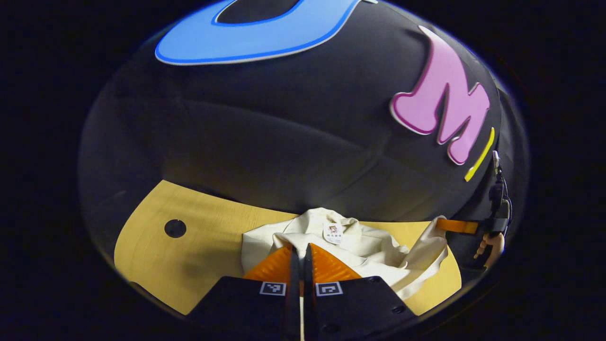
Question: Compared with the wooden table at (189,255), is the cream garment at (374,248) closer to the camera? Return a boolean.
Answer: False

Question: Please identify which of point (374,153) and point (379,243) is nearest the camera.
Answer: Point (374,153)

Question: Hey, which is nearer the camera, point (225,89) or point (344,237)?
Answer: Point (225,89)

